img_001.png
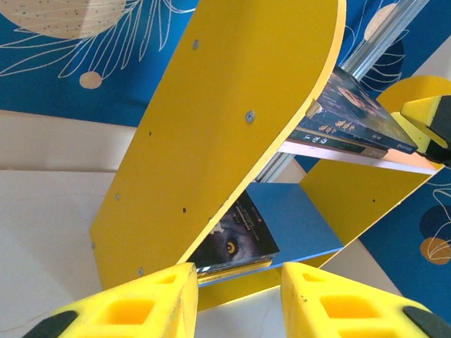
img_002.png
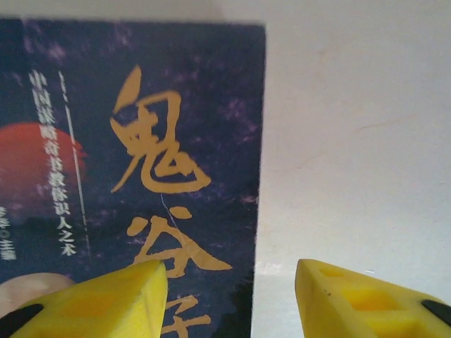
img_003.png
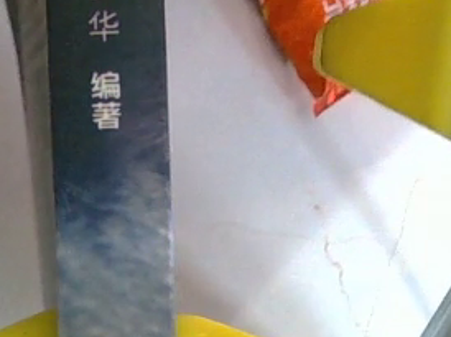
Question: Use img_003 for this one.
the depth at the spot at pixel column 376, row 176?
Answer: 47.1 cm

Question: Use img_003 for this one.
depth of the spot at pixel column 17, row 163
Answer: 29.1 cm

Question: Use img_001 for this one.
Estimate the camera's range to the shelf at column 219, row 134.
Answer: 29.9 cm

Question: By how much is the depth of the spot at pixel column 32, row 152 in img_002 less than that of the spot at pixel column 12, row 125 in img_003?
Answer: 19.4 cm

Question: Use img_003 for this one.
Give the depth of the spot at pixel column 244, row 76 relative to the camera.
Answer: 41.0 cm

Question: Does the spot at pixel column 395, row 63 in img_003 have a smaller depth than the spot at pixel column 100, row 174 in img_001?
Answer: yes

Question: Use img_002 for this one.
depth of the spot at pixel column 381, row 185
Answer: 15.8 cm

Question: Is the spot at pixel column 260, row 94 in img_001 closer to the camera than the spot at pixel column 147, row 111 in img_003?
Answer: no

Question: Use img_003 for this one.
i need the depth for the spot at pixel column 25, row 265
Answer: 28.2 cm

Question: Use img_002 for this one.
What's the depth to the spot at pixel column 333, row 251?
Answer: 15.9 cm

